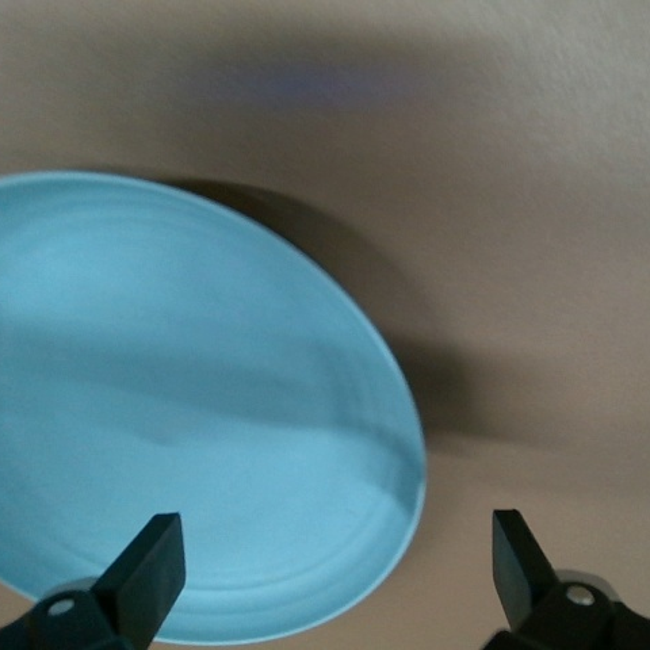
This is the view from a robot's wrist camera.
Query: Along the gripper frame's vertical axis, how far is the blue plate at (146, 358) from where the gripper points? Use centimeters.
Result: 4.5 up
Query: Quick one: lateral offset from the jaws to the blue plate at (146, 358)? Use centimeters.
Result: 7.1 left
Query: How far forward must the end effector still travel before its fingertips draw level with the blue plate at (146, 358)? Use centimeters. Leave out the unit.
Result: 3.0
